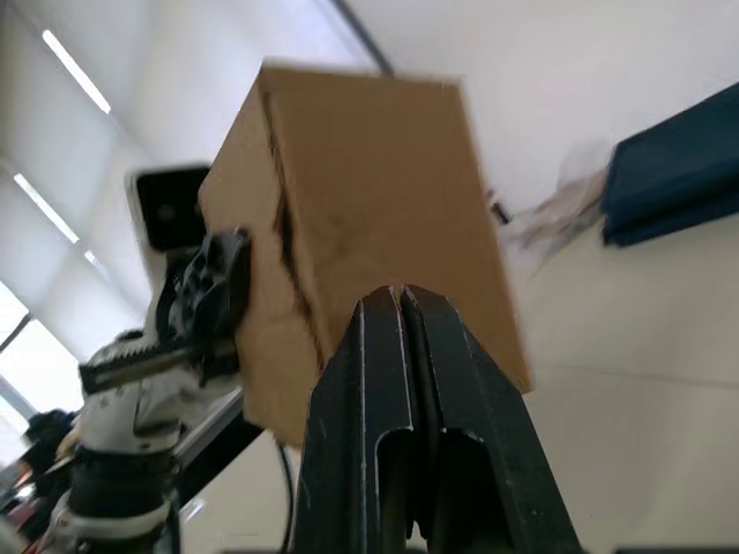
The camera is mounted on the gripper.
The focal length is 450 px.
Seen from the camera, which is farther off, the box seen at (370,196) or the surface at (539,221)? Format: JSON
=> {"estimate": "surface at (539,221)"}
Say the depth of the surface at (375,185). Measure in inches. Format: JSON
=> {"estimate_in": 4.6}
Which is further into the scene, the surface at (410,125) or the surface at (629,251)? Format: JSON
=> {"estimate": "surface at (629,251)"}
